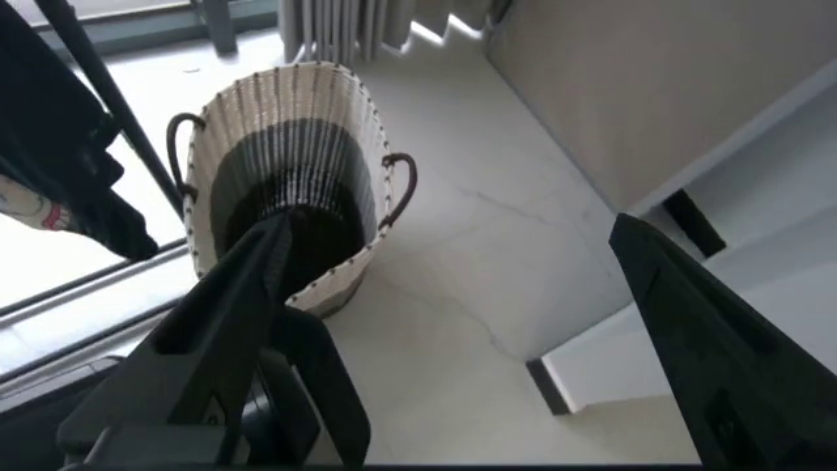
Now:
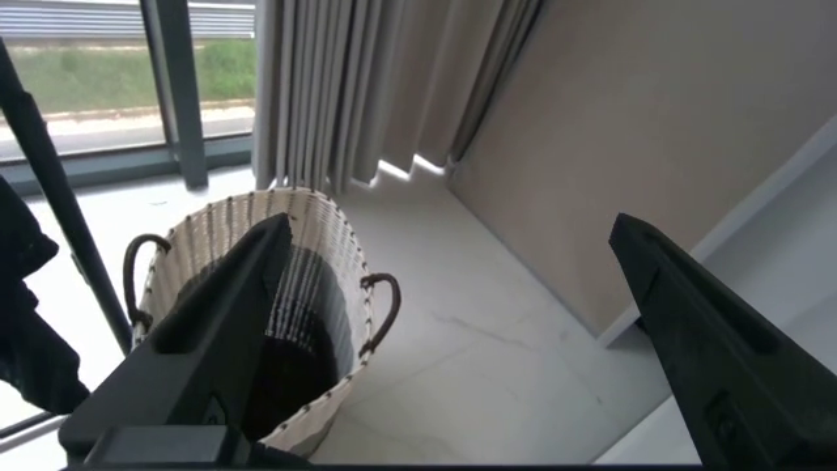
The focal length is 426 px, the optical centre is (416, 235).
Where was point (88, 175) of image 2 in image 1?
[118, 42]
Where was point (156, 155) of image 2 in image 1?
[182, 17]
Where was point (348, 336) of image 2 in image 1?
[372, 209]
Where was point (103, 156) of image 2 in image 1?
[131, 19]
